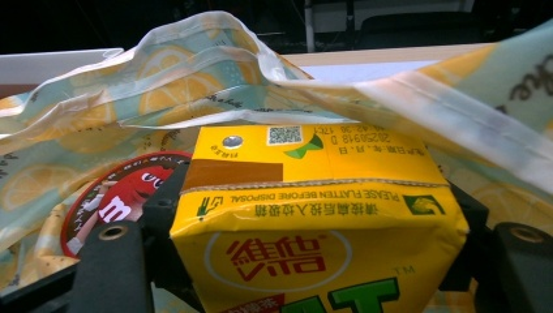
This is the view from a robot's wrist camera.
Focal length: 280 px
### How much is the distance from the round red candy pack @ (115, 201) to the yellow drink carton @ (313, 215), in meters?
about 0.082 m

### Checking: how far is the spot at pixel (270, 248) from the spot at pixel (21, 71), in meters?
about 0.372 m

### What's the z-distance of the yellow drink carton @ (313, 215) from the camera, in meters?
about 0.062 m

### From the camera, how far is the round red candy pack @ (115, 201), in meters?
about 0.107 m

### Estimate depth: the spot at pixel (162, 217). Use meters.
about 0.072 m

